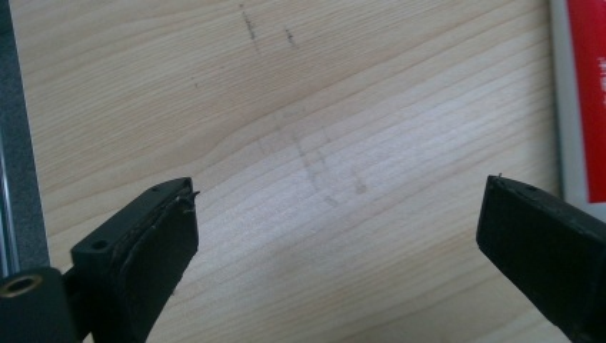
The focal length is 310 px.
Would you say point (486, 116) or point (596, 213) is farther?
point (486, 116)

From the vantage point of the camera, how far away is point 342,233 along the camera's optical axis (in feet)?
0.496

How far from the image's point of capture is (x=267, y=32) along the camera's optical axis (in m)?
0.189

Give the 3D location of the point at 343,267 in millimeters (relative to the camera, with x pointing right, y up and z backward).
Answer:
(20, -46, -147)

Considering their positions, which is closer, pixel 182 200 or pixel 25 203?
pixel 182 200

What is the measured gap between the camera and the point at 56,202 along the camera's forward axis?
17.3 cm

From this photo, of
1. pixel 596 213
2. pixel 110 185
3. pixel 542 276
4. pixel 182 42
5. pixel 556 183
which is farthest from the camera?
pixel 182 42

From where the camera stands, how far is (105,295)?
59 millimetres

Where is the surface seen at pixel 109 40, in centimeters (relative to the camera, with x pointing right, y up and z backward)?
(-12.6, 8.5, -20.1)

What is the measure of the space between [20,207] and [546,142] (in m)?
0.285

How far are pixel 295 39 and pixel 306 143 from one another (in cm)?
6.8

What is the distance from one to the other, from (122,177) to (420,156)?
163mm

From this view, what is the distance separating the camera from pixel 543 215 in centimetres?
7.1

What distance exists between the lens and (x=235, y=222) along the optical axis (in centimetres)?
15.9

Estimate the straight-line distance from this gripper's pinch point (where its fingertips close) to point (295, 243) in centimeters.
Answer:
5.1

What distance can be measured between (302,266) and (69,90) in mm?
181

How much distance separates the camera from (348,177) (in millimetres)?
159

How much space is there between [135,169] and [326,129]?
0.359 feet

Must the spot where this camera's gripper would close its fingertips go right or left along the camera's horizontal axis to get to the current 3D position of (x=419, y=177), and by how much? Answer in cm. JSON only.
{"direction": "right", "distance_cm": 4.8}

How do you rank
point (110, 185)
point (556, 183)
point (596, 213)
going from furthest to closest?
1. point (110, 185)
2. point (556, 183)
3. point (596, 213)

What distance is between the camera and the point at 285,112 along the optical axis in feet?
0.567

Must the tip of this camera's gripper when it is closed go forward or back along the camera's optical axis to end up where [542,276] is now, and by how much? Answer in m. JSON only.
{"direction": "back", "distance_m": 0.040}

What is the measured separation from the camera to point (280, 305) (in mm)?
145

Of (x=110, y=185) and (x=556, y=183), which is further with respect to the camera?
(x=110, y=185)

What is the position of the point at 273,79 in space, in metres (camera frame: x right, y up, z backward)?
(-0.016, 0.053, -0.179)

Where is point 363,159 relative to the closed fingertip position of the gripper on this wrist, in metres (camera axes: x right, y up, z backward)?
(0.021, 0.013, -0.048)

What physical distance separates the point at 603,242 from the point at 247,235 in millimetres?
130
